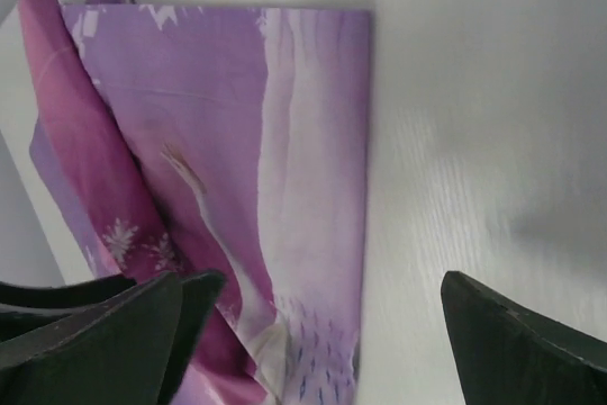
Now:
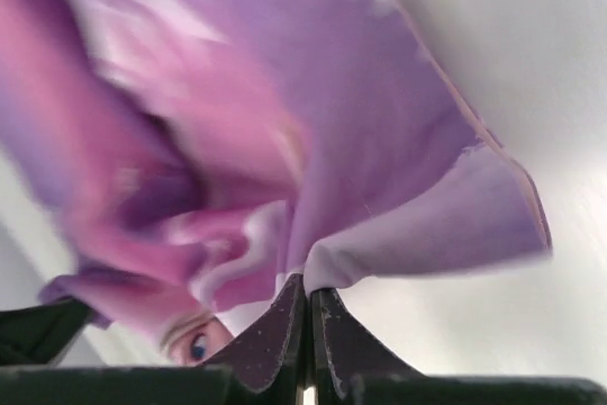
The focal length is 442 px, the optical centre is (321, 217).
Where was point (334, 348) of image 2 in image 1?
on the gripper
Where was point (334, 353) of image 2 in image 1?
on the gripper
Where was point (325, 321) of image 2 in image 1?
on the gripper
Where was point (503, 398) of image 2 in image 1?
on the gripper
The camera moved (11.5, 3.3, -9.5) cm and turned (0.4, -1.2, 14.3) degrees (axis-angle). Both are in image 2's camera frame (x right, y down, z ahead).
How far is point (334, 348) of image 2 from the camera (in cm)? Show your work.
Same point in image 1: it moves with the camera, so can't triangulate
Depth: about 8.4 cm
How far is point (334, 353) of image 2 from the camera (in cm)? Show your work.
Same point in image 1: it moves with the camera, so can't triangulate
Depth: about 8.1 cm
